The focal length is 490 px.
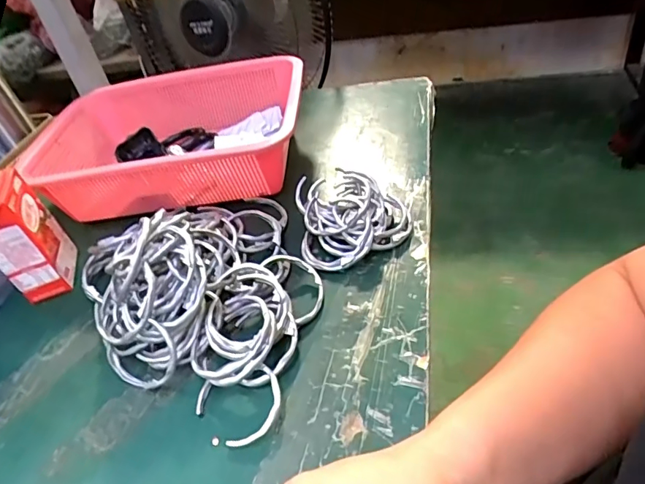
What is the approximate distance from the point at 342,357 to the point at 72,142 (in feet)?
1.57

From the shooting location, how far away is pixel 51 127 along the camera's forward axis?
1.997 ft

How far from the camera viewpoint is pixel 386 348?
356 mm

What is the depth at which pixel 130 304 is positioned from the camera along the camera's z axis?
37.9cm

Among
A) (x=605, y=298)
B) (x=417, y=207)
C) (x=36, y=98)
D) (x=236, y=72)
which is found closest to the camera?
(x=605, y=298)

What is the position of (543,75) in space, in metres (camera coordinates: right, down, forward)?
(0.951, -0.715, 2.071)

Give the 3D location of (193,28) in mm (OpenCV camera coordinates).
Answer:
(-200, -330, 761)

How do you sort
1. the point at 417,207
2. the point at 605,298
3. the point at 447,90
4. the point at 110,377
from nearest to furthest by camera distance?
the point at 605,298 → the point at 110,377 → the point at 417,207 → the point at 447,90

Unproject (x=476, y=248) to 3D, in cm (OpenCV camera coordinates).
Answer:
(46.6, 2.1, 145.5)

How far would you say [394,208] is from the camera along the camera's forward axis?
460 millimetres

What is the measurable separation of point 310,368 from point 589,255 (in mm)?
1239

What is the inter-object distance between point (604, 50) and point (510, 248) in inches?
47.57

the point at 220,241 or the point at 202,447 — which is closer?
the point at 202,447

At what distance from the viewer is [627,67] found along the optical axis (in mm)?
2187

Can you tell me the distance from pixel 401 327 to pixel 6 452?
0.30 meters

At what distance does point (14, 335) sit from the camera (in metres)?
0.45

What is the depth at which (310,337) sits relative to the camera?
14.88 inches

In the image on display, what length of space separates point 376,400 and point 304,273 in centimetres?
13.4

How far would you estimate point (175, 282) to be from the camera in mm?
377

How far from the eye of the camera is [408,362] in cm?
34.6

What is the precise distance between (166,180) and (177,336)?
18.9 cm

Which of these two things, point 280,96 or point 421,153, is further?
point 280,96
